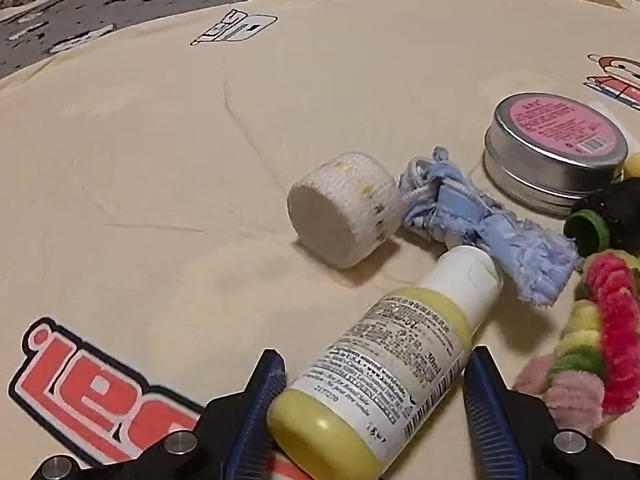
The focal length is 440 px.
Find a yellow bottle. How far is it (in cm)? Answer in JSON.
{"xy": [387, 368], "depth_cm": 9.8}
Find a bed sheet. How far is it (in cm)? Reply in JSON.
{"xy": [128, 161], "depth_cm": 20.2}
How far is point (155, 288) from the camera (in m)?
0.144
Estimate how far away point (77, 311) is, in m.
0.134
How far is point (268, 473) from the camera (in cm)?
10.1
